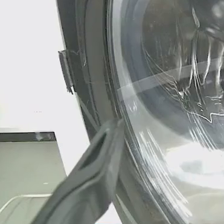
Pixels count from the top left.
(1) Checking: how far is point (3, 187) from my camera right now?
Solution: 1066 mm
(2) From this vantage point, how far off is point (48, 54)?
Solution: 458 mm
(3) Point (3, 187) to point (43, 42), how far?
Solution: 748 mm
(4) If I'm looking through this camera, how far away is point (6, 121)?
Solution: 1301 mm
